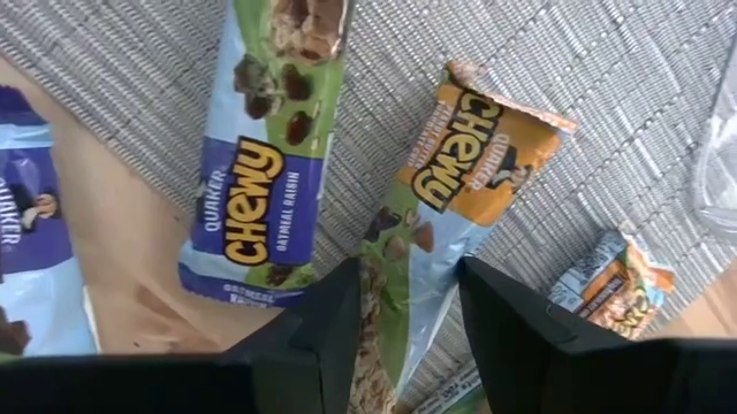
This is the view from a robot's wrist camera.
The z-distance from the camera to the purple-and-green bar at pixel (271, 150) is 0.091 m.
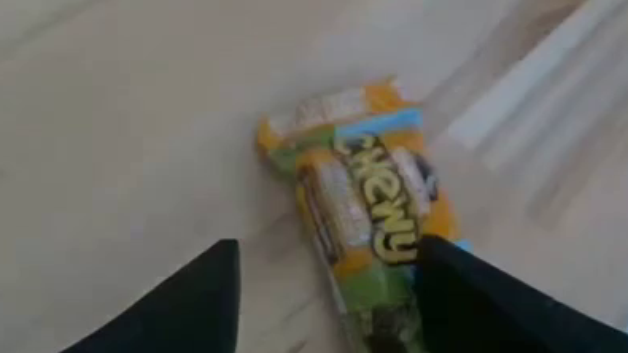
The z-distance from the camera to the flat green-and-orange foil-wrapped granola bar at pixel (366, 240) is 0.112 m.
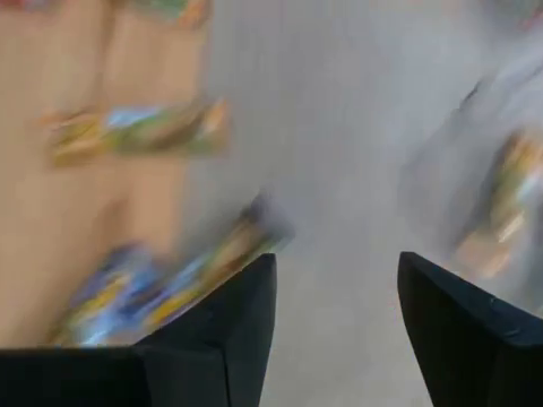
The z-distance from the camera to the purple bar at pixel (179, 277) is 0.260 m.
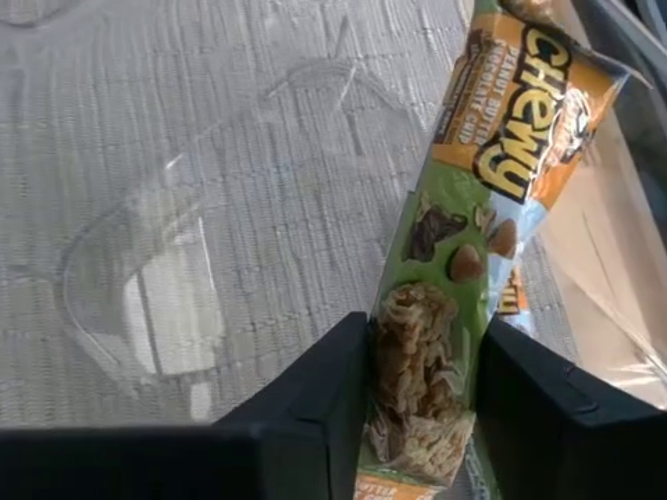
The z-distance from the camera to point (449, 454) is 0.088 m.
